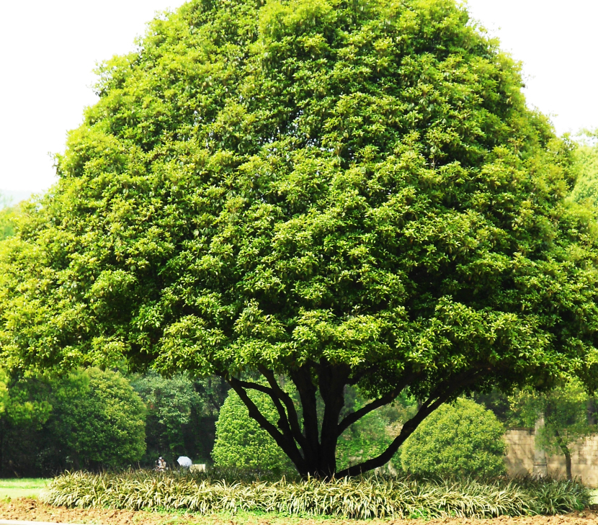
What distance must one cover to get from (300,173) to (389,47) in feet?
9.38

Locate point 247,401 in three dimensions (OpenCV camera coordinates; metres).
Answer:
(-0.99, 2.67, 14.45)

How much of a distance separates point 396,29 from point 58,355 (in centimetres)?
824

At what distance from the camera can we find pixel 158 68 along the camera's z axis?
1388 centimetres

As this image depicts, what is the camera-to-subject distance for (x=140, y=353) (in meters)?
12.8

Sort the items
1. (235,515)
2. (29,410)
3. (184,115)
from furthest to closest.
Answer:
(29,410) → (184,115) → (235,515)

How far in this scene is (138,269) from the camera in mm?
12293

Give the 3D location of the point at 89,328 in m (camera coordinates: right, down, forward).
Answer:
(-3.52, 1.11, 12.59)

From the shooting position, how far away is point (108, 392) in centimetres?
3158

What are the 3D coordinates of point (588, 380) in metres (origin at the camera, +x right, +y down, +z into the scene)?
(5.14, 2.09, 13.35)

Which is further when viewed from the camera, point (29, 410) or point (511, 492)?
point (29, 410)

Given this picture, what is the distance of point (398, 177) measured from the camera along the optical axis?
39.5 ft

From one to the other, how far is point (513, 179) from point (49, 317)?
8257 millimetres

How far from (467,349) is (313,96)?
4.98 m

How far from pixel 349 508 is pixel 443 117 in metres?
6.54

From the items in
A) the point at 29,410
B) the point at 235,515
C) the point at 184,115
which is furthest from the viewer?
the point at 29,410

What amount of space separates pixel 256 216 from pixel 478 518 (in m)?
5.79

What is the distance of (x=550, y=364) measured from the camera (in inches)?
482

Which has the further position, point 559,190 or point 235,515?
point 559,190

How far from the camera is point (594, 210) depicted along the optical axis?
1455cm

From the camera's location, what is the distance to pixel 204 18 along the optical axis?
47.6 feet

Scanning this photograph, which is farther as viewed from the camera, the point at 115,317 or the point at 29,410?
the point at 29,410

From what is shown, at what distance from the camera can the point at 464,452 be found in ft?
85.2
